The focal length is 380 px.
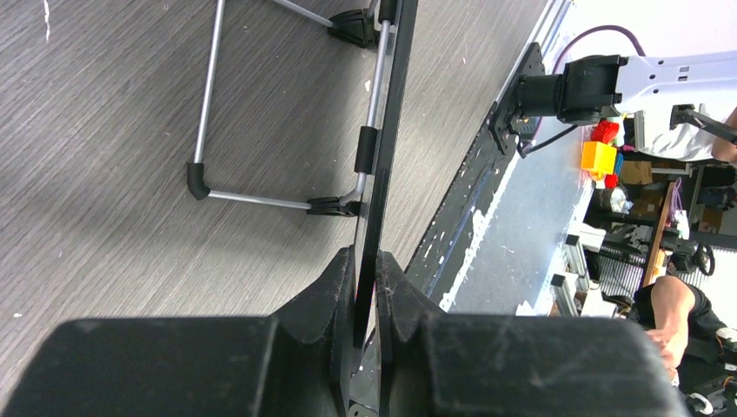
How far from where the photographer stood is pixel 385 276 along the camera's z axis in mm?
110

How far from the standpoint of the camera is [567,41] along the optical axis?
74.1 centimetres

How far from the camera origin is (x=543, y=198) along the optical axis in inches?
30.00

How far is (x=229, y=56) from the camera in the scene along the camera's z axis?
0.265m

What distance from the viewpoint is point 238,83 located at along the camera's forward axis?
0.894 ft

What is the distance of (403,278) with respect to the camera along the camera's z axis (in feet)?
0.358

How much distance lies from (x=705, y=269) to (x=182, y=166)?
3601 mm

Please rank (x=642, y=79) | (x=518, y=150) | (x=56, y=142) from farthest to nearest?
(x=518, y=150) > (x=642, y=79) > (x=56, y=142)

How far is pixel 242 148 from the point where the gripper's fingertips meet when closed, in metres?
0.173

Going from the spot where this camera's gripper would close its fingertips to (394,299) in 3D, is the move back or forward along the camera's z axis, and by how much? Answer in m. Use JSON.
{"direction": "back", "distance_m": 0.057}

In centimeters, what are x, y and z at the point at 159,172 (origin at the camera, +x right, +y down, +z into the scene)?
(-13.6, -2.5, 24.3)

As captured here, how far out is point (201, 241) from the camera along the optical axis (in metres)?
0.269

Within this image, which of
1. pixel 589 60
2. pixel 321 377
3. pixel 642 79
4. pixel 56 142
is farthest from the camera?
pixel 589 60

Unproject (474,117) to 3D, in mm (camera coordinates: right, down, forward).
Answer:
(149, -130, 524)

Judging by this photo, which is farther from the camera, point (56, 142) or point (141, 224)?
point (141, 224)

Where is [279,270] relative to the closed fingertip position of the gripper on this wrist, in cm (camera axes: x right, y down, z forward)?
(-7.3, 3.3, 17.2)

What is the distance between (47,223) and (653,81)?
601 millimetres

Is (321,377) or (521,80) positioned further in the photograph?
(521,80)

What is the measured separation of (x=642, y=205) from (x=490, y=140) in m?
4.228

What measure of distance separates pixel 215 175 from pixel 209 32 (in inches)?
3.81

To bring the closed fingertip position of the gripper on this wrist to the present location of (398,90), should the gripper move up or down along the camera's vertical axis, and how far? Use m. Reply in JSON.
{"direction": "up", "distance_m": 0.064}

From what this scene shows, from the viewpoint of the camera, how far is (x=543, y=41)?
656mm

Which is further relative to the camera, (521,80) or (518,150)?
(518,150)

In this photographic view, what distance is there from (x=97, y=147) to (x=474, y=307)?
0.540 meters

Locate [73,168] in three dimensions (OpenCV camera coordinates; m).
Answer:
(-0.167, -0.024, 0.210)

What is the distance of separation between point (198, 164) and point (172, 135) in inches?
0.95

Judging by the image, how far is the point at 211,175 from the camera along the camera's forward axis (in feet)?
0.879
